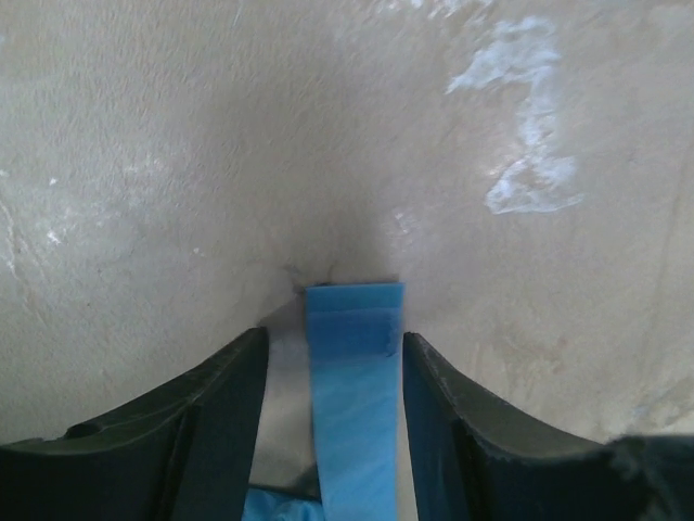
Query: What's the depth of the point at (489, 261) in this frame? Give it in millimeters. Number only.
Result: 153
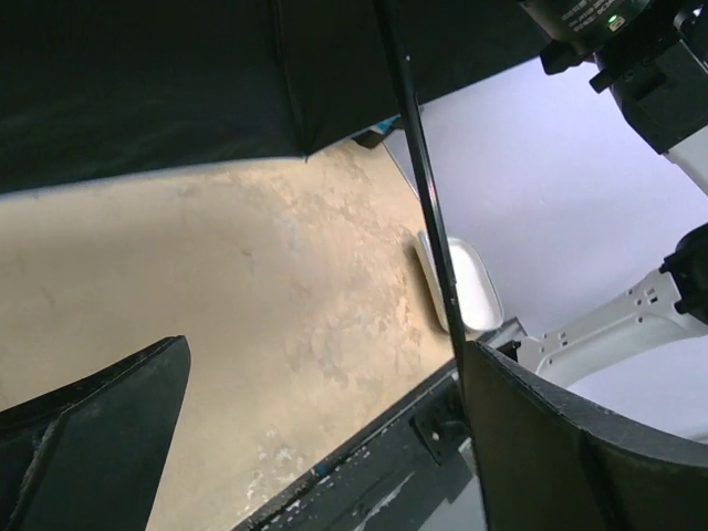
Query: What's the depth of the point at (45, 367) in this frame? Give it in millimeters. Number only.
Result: 400
